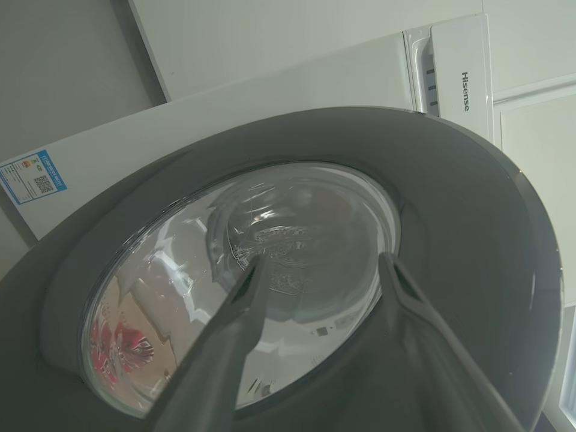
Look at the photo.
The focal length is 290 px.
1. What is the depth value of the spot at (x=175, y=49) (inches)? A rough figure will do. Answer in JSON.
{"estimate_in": 34}
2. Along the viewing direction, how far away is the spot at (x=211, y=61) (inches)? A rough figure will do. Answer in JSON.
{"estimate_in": 34}
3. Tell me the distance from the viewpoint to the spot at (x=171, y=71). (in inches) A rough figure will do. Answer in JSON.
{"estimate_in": 35}
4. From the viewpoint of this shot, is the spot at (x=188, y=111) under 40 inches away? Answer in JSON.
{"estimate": true}
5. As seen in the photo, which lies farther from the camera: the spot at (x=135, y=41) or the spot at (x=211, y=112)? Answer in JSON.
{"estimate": "spot at (x=135, y=41)"}
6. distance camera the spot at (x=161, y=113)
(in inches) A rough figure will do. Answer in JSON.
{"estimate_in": 16}
